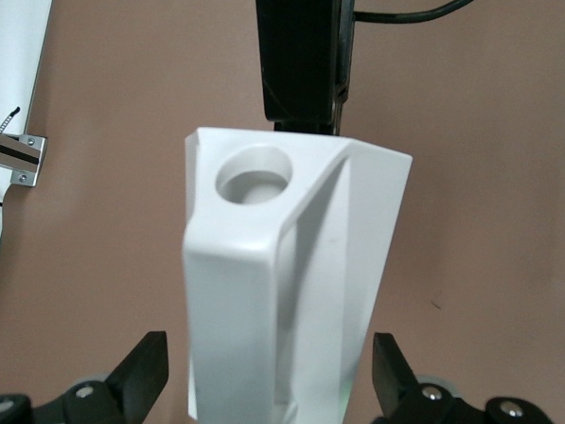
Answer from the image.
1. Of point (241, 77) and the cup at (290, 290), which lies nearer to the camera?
The cup at (290, 290).
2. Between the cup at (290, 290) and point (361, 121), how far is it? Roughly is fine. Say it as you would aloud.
Five hundred sixteen millimetres.
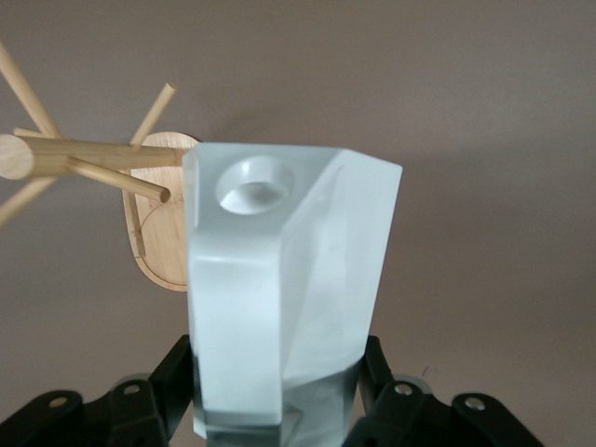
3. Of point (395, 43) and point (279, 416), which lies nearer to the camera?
Point (279, 416).
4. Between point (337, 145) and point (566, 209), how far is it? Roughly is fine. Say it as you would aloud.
Three hundred fifty-eight millimetres.
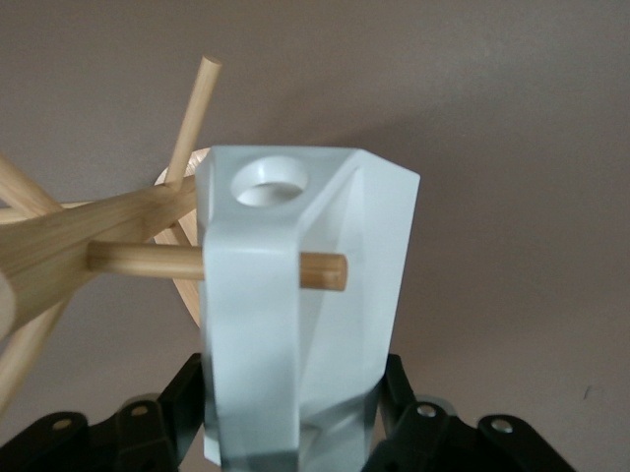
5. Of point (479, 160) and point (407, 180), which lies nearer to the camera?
Point (407, 180).
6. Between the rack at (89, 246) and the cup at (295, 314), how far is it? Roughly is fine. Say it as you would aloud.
Seventy-four millimetres.
